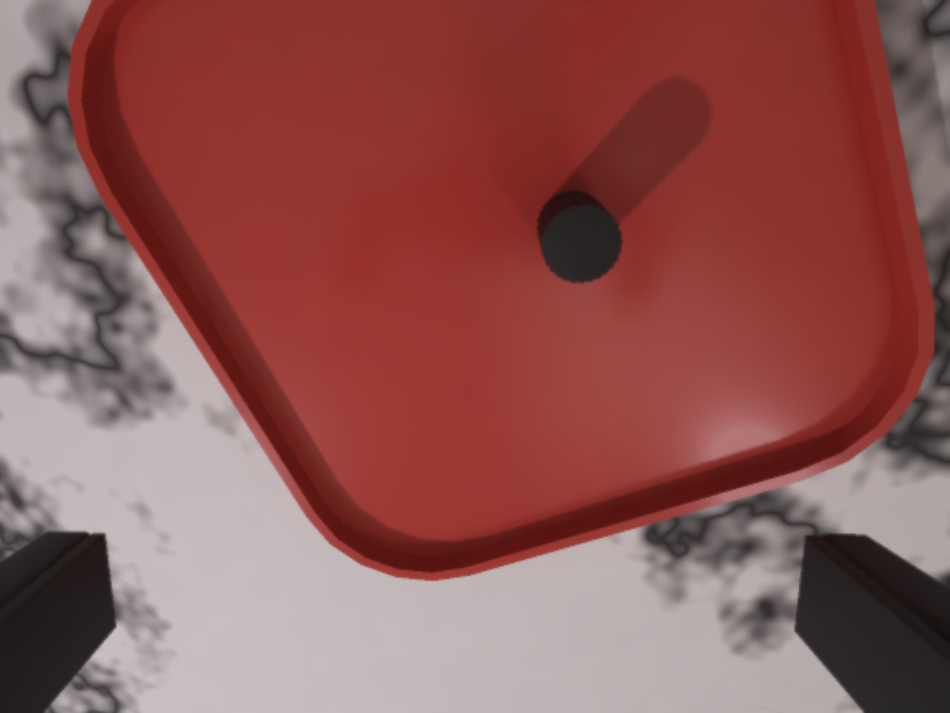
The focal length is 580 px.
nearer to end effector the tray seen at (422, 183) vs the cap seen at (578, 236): the cap
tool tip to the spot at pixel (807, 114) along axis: 0.059 meters
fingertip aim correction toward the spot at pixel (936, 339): 0.127 meters right, 0.026 meters up
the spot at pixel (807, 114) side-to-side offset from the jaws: 0.081 meters right
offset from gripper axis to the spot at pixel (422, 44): 0.007 meters left, 0.096 meters up
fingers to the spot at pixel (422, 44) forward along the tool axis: 0.063 meters
